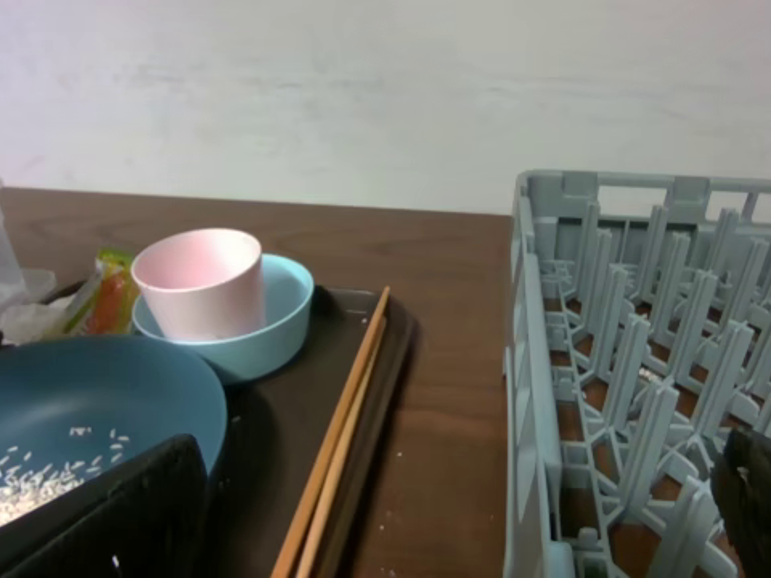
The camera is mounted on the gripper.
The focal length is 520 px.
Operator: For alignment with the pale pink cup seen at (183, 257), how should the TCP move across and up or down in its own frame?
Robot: The sideways and vertical offset from the gripper's axis to the pale pink cup seen at (183, 257) is 17.9 cm left and 5.4 cm down.
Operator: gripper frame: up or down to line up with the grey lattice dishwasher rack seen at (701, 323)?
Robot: For pointing at the grey lattice dishwasher rack seen at (701, 323), the required vertical shift in the end effector's frame is down.
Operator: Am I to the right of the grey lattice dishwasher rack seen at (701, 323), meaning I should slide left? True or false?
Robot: False.
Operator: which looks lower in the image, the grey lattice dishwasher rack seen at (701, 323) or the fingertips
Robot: The fingertips are lower in the image.
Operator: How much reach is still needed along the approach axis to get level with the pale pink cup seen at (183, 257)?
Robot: 24.7 cm from the fingertips.
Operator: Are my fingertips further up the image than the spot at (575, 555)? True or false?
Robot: True.
